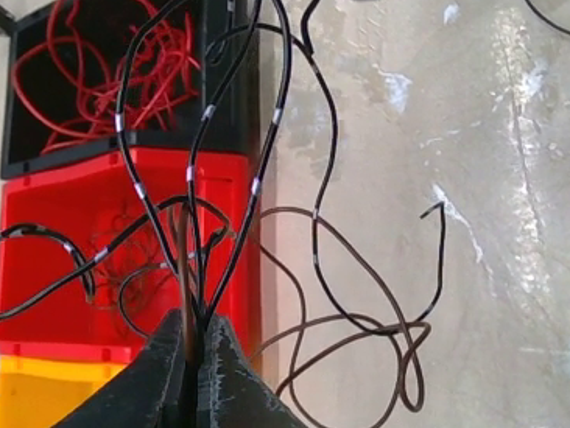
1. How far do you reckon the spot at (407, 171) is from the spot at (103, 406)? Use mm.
About 266 mm
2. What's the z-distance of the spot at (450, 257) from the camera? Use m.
About 0.311 m
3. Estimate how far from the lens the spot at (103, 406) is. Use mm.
About 85 mm
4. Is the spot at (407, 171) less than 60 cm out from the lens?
Yes
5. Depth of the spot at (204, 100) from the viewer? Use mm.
About 360 mm
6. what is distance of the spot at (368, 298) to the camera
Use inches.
About 13.1 in
